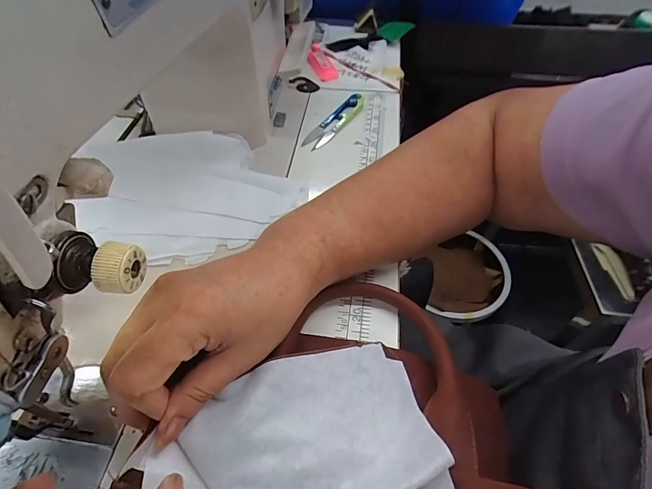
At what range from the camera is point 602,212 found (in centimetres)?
23.9

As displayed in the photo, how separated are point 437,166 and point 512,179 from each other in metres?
0.06

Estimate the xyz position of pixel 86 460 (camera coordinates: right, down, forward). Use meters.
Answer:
(-0.135, 0.121, 0.214)

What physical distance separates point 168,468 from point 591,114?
0.32m

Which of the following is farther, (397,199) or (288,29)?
(288,29)

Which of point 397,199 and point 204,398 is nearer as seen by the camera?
point 204,398

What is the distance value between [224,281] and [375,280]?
0.13m

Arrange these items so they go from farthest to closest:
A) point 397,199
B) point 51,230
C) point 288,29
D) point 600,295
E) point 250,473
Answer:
point 600,295
point 288,29
point 397,199
point 250,473
point 51,230

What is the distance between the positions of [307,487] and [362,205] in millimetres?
169

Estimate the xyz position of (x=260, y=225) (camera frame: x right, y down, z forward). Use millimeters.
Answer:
(-56, -17, 326)

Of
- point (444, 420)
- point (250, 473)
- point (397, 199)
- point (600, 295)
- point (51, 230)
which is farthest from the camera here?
point (600, 295)

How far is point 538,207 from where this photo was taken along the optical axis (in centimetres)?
28.6

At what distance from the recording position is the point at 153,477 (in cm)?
19.9

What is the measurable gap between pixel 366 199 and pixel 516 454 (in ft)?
0.81

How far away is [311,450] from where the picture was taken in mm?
207

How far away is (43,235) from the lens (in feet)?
0.47

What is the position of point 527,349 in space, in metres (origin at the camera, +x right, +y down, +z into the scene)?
(0.221, 0.115, 0.418)

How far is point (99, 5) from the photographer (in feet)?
0.49

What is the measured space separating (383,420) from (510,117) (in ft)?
0.76

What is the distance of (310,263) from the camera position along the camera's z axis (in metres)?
0.24

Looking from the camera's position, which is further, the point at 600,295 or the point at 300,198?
the point at 600,295

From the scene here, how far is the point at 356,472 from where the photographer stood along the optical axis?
0.20 meters

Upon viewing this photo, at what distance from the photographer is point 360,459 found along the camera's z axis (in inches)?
8.13
